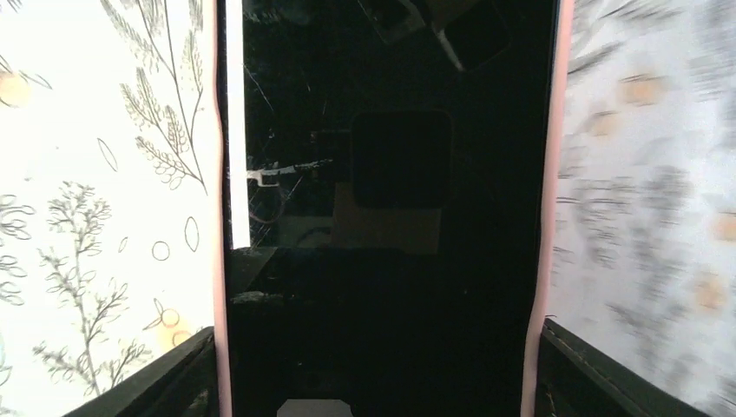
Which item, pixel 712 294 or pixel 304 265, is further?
pixel 712 294

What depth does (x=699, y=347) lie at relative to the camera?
152 mm

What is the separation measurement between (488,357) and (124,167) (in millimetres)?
116

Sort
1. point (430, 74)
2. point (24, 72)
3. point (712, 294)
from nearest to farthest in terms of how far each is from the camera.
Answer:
point (430, 74), point (24, 72), point (712, 294)

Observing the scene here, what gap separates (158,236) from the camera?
0.387 ft

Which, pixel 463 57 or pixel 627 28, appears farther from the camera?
pixel 627 28

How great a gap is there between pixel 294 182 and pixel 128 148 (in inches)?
2.78

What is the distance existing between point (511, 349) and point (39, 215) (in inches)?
5.49

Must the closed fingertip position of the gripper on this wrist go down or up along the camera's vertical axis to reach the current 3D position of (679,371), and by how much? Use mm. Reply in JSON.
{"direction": "down", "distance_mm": 32}

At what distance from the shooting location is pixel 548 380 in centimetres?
8.2

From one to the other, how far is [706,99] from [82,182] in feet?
0.703

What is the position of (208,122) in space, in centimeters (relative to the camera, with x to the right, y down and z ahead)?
(-5.0, -2.7, 11.4)

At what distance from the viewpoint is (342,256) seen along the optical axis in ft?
0.268

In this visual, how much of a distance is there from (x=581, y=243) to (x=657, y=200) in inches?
1.32

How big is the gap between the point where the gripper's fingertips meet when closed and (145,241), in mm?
80

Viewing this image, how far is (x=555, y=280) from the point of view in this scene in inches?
5.45

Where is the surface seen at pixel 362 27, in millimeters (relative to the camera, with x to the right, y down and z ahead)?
(-1, -35, 71)

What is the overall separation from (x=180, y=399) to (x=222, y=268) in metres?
0.027

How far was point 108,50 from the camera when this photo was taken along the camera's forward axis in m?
0.108

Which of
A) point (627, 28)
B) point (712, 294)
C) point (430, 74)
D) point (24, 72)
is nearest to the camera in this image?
point (430, 74)

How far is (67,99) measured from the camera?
10.9 cm

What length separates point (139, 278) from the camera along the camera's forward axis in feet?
0.392

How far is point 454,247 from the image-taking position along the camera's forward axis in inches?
3.15

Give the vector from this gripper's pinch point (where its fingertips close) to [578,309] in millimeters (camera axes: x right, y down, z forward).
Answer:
(78, 4, 47)

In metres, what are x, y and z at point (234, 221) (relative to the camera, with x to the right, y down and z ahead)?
(-0.029, 0.002, 0.081)

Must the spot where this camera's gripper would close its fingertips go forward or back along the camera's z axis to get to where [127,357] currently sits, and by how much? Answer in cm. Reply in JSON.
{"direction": "forward", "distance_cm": 2.8}

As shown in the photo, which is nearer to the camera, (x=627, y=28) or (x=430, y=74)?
(x=430, y=74)
